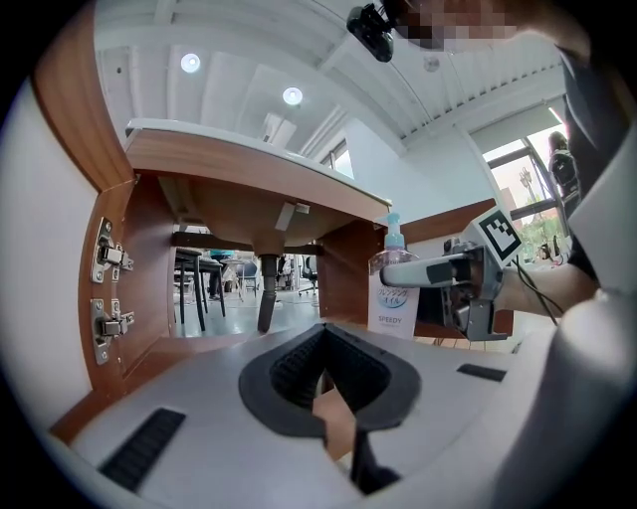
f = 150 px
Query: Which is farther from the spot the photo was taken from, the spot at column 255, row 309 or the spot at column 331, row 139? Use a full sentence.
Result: Looking at the spot at column 255, row 309 and the spot at column 331, row 139, the one further back is the spot at column 331, row 139.
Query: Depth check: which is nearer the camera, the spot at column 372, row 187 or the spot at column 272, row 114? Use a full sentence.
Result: Between the spot at column 372, row 187 and the spot at column 272, row 114, the one that comes first in depth is the spot at column 372, row 187.
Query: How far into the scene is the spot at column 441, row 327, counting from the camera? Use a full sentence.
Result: The image puts the spot at column 441, row 327 at a depth of 0.25 m.
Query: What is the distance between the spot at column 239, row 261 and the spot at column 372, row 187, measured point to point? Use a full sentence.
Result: The spot at column 239, row 261 and the spot at column 372, row 187 sit about 2.80 m from each other.
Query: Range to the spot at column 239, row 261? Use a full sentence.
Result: The distance from the camera to the spot at column 239, row 261 comes out to 2.25 m.
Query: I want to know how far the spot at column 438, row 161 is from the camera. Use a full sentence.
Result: The estimated depth of the spot at column 438, row 161 from the camera is 1.76 m.
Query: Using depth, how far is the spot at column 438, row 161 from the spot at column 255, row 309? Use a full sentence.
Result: The straight-line distance between the spot at column 438, row 161 and the spot at column 255, row 309 is 3.20 m.
